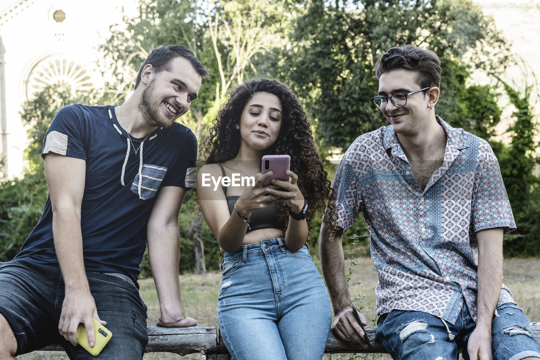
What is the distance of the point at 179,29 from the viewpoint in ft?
54.4

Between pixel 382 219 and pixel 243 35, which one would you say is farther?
pixel 243 35

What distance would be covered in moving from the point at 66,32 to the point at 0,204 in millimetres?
14643

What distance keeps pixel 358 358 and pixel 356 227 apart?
35.0 ft

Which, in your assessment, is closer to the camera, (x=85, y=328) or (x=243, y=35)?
(x=85, y=328)

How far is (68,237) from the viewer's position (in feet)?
8.67

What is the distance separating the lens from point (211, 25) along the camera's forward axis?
17109mm

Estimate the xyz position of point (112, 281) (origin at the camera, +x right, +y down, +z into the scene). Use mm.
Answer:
(-835, 540, 2793)

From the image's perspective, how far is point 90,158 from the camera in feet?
9.53

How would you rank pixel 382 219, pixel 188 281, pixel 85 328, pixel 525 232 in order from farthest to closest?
1. pixel 525 232
2. pixel 188 281
3. pixel 382 219
4. pixel 85 328

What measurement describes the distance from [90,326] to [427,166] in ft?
6.47

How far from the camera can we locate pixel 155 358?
5.70 m

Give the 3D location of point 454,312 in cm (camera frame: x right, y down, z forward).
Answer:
(94, 67, 267)

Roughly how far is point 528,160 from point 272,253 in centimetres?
1598

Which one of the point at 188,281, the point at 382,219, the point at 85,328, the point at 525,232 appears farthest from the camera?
the point at 525,232

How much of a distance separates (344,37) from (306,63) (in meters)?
1.19

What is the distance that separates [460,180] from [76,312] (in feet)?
6.95

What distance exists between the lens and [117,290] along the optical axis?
2.76 m

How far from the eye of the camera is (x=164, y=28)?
16.3m

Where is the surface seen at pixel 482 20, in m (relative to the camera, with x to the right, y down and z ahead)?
(8.07, -6.06, 19.92)

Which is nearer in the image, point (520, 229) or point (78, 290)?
point (78, 290)

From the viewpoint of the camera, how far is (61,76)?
26.8 metres

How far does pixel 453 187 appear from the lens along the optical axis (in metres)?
2.90
